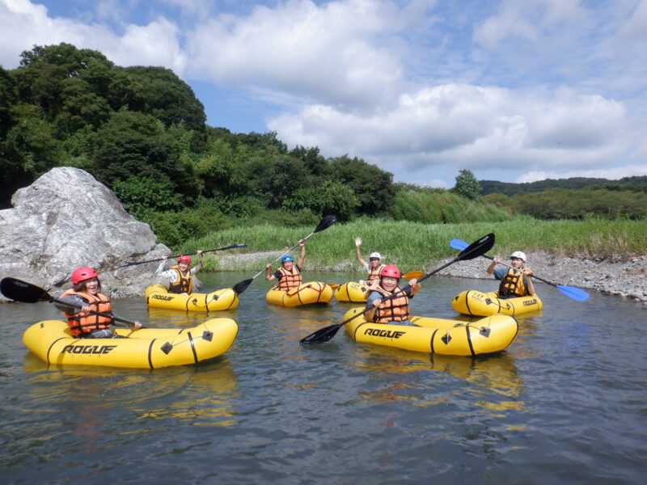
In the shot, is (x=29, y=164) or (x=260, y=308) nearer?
(x=260, y=308)

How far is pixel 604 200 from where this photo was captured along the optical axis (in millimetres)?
38594

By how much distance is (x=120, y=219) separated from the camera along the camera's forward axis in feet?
40.5

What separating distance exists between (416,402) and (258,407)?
4.48 ft

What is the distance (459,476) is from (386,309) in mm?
3120

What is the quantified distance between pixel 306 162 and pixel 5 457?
25.5 m

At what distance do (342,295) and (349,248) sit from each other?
577 centimetres

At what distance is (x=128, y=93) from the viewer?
25.4 meters

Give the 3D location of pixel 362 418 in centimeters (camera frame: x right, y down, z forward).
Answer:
(32, 142, 384)

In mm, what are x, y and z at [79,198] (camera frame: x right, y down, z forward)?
(-6093, -1101, 11914)

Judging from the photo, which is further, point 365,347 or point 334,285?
point 334,285

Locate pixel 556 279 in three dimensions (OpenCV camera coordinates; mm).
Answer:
(5338, 845, 10945)

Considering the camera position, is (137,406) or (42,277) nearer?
(137,406)

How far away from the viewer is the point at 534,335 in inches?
247

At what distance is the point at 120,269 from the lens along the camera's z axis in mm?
10781

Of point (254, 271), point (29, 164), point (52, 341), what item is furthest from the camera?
point (29, 164)

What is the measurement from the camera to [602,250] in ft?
37.9

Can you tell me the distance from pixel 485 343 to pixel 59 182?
11.2 metres

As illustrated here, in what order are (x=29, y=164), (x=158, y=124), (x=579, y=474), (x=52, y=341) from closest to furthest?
(x=579, y=474) → (x=52, y=341) → (x=29, y=164) → (x=158, y=124)

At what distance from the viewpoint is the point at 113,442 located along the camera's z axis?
346 cm

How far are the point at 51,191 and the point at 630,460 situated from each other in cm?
1261

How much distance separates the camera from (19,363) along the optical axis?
534cm

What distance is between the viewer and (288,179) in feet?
81.4
